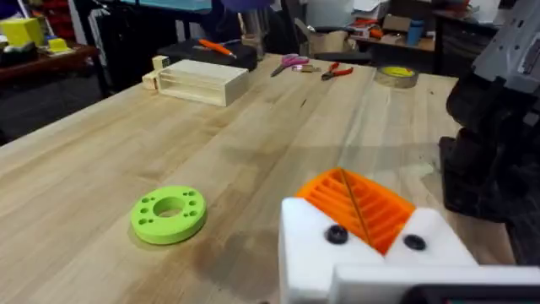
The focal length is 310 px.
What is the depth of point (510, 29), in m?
0.334
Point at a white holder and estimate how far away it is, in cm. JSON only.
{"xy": [312, 254], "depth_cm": 10.4}
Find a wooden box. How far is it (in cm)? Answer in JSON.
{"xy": [198, 80], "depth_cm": 68.4}
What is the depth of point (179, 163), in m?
0.491
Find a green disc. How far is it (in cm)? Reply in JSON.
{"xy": [170, 214], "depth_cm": 39.1}
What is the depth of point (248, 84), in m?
0.750
